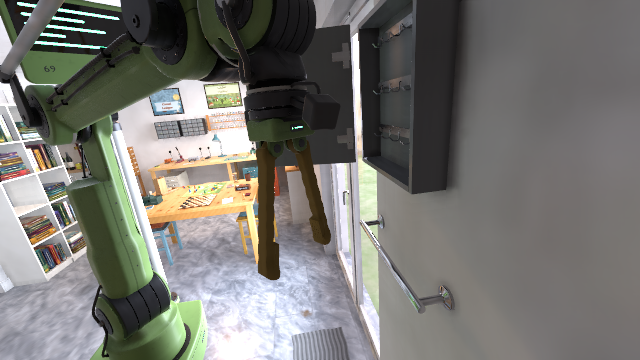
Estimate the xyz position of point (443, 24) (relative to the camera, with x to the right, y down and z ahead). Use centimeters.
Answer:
(19.1, -24.0, 38.0)

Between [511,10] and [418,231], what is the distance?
0.443 m

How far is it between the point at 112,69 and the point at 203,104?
4.903m

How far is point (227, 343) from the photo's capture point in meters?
1.816

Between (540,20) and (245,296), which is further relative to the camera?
(245,296)

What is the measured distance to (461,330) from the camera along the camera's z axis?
47.2 cm

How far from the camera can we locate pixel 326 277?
2411 mm

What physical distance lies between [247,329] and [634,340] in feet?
7.062

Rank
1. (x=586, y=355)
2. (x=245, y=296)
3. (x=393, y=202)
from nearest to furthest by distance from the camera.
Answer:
1. (x=586, y=355)
2. (x=393, y=202)
3. (x=245, y=296)

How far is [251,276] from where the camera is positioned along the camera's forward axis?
2.522 metres

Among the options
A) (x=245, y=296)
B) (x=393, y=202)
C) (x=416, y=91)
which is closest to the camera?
(x=416, y=91)

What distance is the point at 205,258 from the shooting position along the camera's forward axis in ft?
9.537

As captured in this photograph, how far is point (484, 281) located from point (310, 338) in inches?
68.57

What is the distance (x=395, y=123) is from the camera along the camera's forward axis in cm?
60.9

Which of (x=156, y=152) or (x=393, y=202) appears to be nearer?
(x=393, y=202)

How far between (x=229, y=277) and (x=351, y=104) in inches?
96.17

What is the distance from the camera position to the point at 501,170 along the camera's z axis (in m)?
0.338

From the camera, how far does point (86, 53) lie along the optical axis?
0.609 metres

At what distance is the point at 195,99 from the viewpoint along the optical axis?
460.4cm

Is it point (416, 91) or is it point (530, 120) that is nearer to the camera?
point (530, 120)

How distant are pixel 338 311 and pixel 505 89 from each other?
206.8 cm

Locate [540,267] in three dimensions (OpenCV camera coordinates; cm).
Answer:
(26.8, 10.6, 29.9)

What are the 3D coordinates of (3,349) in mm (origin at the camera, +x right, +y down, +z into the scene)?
(-2483, 1330, 1933)
